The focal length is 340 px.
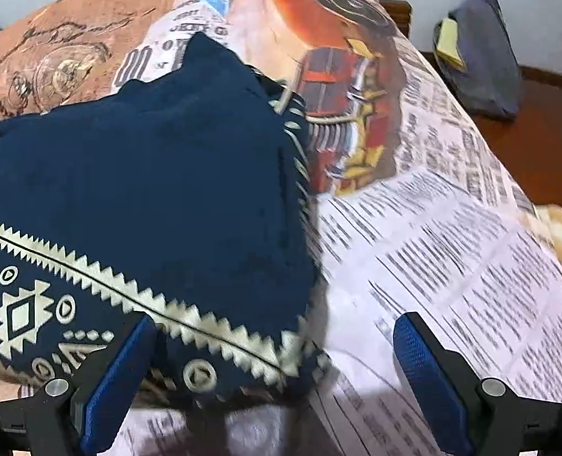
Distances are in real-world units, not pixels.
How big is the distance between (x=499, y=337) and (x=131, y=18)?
0.563 meters

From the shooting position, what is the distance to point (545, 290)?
0.479 ft

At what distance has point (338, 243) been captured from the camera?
0.575 ft

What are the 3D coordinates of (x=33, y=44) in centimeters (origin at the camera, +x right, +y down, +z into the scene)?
(-38.3, -28.7, 36.7)

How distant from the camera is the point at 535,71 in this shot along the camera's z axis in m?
1.119

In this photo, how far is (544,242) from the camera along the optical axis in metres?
0.169

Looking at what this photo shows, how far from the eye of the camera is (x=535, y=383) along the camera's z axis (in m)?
0.113

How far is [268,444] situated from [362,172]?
18.3 centimetres

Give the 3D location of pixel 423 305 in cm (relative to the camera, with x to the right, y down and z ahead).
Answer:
(6.6, 3.6, 14.6)

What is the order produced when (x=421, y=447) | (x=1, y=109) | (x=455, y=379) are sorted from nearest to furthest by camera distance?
(x=455, y=379) < (x=421, y=447) < (x=1, y=109)

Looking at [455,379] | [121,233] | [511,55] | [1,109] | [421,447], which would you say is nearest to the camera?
[455,379]

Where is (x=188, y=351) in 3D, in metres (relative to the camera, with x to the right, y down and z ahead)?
(-0.032, 0.043, 0.110)

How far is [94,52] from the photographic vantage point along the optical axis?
0.390m

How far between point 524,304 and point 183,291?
165mm

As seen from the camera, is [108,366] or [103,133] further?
[103,133]

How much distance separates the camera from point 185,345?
111mm

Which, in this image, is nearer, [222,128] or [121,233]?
[121,233]

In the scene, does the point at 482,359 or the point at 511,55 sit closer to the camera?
the point at 482,359

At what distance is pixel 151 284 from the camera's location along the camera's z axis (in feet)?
0.401

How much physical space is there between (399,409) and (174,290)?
0.336ft

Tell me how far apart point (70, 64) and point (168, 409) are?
476 millimetres

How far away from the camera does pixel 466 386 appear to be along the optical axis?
0.069 meters

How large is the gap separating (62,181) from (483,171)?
279 mm
